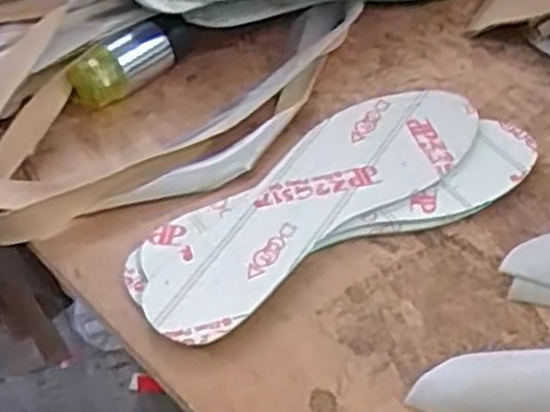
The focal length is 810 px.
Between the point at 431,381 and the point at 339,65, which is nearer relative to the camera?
the point at 431,381

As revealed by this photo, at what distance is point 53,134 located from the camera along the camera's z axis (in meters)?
0.485

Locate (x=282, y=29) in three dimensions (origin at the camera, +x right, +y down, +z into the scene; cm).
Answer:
(0.5, -11.8, 54.3)

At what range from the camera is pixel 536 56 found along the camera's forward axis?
20.72 inches

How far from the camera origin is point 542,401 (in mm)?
352

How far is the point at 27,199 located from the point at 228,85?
0.487 ft

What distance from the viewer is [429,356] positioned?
1.247 ft

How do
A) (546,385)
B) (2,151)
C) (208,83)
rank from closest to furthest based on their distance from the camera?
1. (546,385)
2. (2,151)
3. (208,83)

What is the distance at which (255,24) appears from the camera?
536mm

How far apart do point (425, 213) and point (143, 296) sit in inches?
6.07

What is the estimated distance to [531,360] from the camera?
1.184ft

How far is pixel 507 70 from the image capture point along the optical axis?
1.708ft

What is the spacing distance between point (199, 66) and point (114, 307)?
0.185 m

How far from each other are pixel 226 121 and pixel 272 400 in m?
0.177

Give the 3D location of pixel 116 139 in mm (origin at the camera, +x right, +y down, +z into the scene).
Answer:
(-94, -39, 487)

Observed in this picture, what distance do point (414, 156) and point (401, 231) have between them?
49 millimetres

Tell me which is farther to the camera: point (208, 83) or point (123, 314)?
point (208, 83)

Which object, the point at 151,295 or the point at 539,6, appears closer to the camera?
the point at 151,295

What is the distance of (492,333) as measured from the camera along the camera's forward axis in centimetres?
38.6

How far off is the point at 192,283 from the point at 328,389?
0.085 meters

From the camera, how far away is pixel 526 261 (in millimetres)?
401

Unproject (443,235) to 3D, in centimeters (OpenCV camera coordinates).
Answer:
(9.0, 1.6, 42.7)

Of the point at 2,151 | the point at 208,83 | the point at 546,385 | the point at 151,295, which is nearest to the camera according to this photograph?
the point at 546,385
